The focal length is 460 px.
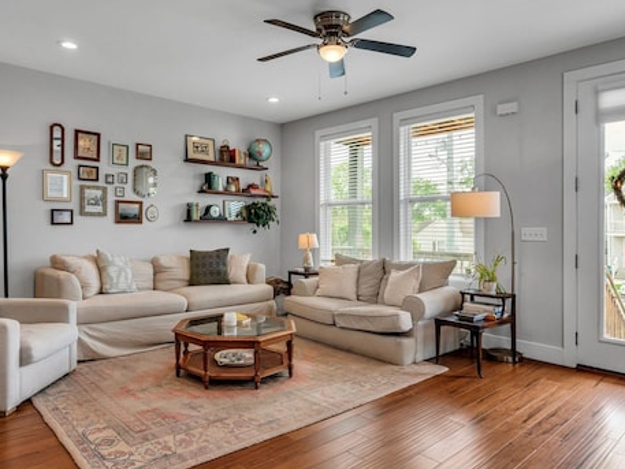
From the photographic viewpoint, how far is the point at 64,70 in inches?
173

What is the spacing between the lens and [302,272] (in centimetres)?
575

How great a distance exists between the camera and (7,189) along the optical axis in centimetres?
422

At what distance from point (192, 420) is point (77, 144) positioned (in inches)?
131

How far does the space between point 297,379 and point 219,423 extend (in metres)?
0.91

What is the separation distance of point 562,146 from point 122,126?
174 inches

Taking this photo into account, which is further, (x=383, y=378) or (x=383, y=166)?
(x=383, y=166)

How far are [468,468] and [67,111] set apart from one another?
15.4 ft

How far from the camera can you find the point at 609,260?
153 inches

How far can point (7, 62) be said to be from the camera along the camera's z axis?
415 centimetres

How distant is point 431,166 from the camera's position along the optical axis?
5072 mm

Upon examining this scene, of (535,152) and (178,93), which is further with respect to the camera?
(178,93)

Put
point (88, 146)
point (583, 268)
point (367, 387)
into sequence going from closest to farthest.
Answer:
point (367, 387) → point (583, 268) → point (88, 146)

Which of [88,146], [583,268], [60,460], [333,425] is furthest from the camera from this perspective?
[88,146]

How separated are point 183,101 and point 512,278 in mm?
4121

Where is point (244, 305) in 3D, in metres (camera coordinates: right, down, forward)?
(-0.77, 0.79, 5.11)

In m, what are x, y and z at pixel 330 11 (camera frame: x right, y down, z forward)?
(0.12, -1.53, 3.16)

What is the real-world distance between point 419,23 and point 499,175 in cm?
175

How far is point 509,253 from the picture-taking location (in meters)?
4.47

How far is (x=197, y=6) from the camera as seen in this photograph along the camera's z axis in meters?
3.11

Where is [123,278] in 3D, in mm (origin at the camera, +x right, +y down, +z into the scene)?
(-1933, 447, 4611)

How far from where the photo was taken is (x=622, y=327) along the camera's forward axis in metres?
3.84

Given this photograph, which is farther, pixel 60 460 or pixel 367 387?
pixel 367 387
